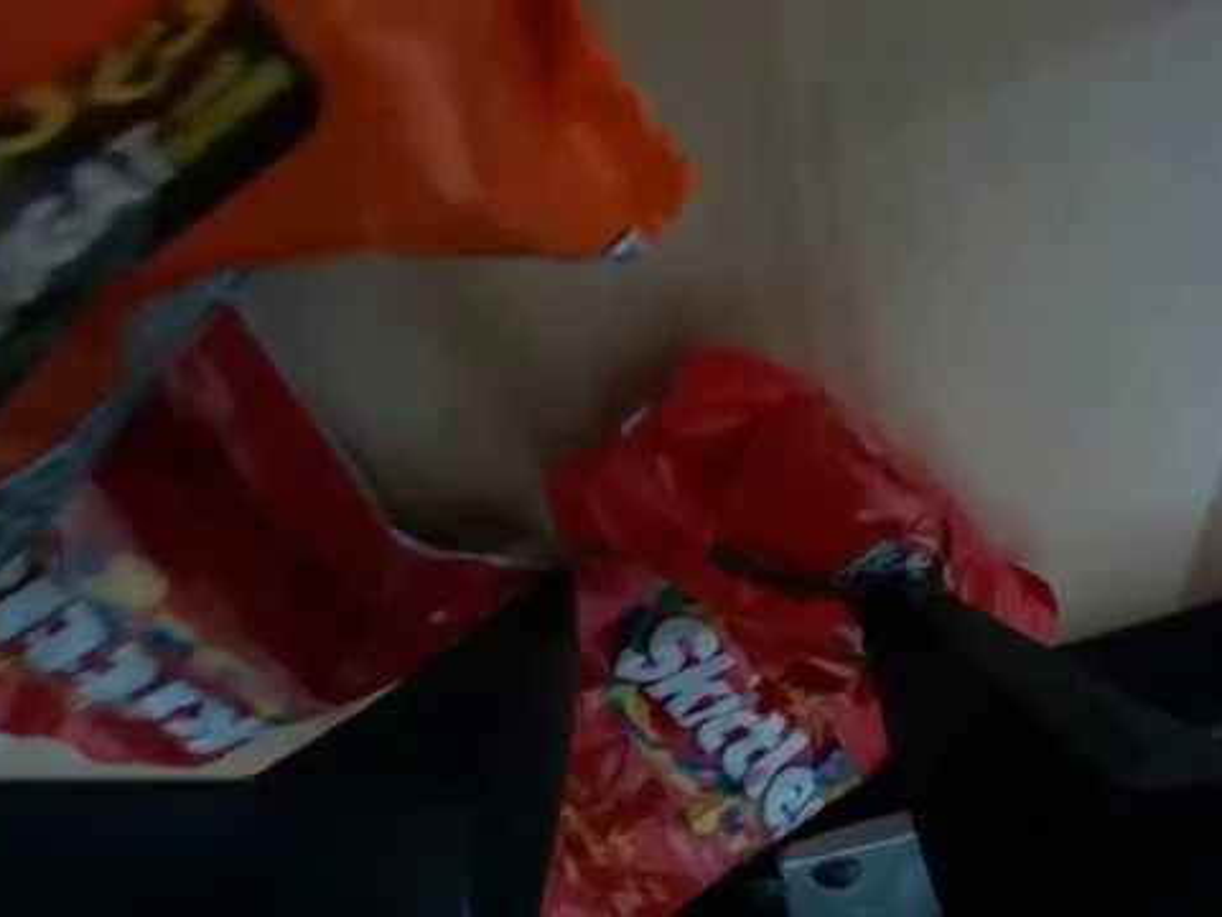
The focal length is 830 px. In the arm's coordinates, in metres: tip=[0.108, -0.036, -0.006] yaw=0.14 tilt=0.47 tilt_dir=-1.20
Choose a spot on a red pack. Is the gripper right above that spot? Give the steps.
Red pack: pixel (729, 701)
Where the gripper would land: (711, 603)
Offset right in the picture ≈ 0.001 m
Offset up in the picture ≈ -0.007 m
Picture right, in the arm's axes = (cos(yaw), sin(yaw)) = (cos(0.14), sin(0.14)) = (0.990, 0.140)
Picture up, in the arm's axes = (-sin(yaw), cos(yaw)) = (-0.140, 0.990)
Move = offset right × picture right + offset up × picture up = 0.001 × (0.990, 0.140) + (-0.007) × (-0.140, 0.990) = (0.002, -0.007) m
Goal = tip + move = (0.108, -0.036) + (0.002, -0.007) = (0.110, -0.043) m
Length of the move = √(0.002² + (-0.007)²) = 0.007 m
Lined up (within 0.02 m)? 0.007 < 0.02, so yes
